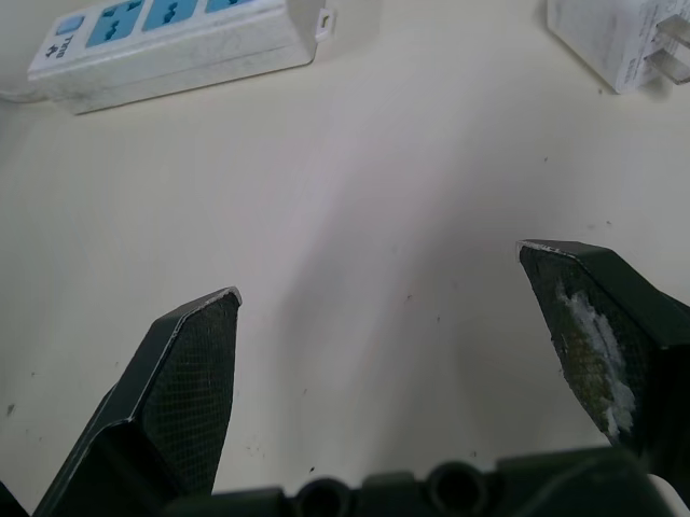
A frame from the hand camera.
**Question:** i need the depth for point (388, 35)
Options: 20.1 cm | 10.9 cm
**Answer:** 20.1 cm

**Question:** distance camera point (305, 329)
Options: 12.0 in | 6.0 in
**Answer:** 6.0 in

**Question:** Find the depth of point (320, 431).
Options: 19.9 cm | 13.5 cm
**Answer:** 13.5 cm

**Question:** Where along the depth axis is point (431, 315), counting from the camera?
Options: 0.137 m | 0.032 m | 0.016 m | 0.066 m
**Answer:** 0.137 m

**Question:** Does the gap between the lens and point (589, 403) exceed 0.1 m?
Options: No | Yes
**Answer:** No

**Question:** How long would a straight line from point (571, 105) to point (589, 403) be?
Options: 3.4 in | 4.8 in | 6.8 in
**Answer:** 4.8 in

